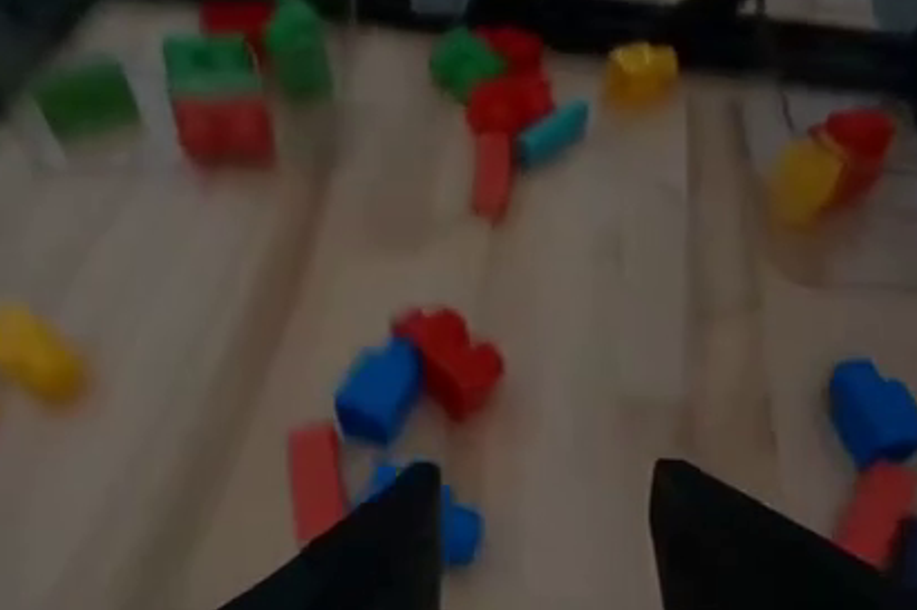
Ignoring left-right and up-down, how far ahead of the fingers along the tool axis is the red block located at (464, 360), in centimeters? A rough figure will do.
28 cm
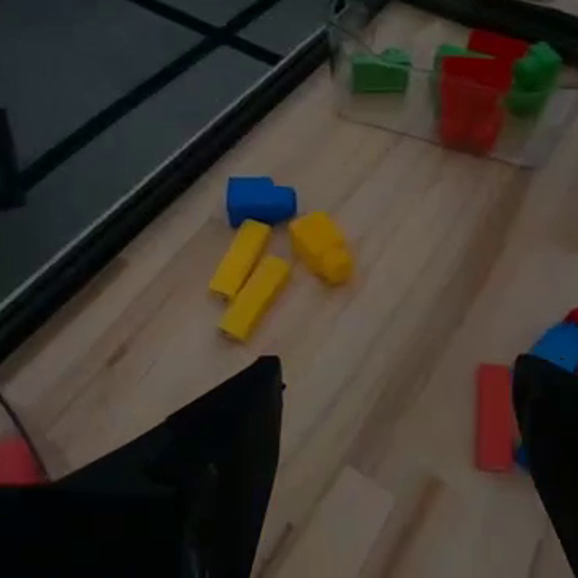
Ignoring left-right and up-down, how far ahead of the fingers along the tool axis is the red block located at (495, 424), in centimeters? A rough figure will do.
22 cm
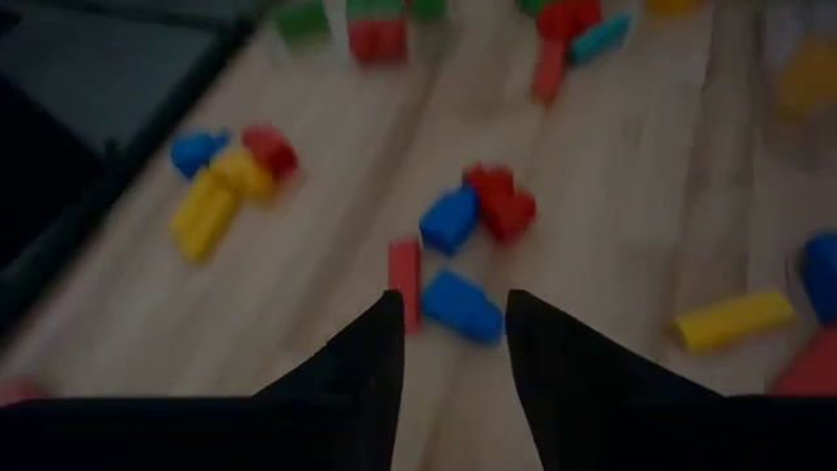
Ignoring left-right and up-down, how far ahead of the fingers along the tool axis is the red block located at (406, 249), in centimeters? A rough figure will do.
23 cm
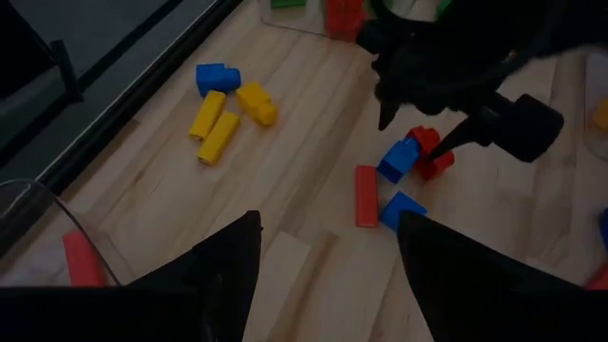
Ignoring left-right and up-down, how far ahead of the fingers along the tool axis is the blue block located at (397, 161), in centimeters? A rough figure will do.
26 cm
